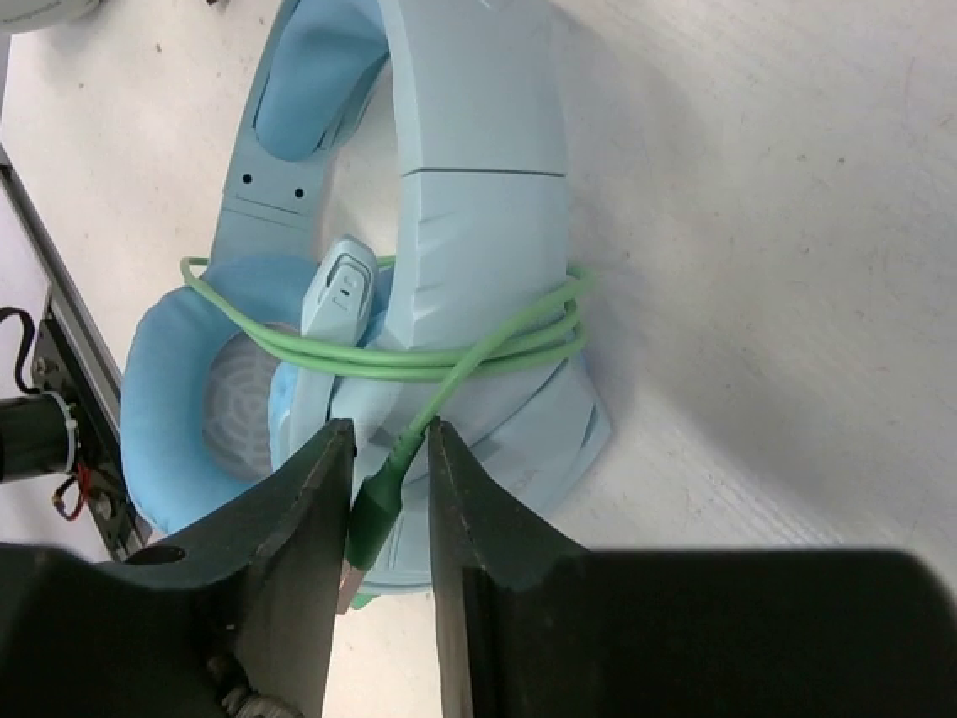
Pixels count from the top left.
If the headphones seen at <218, 412> swapped spots with whatever lies at the centre of the frame, would the centre item head right or left?
Answer: left
Would the headphones seen at <218, 412> have to move leftward in the picture to reach its centre?
Answer: no
Splitting the image down the middle and listing items per half, on which half's list, right or left, does the ear cushion seen at <176, 482> not appear?
Answer: right
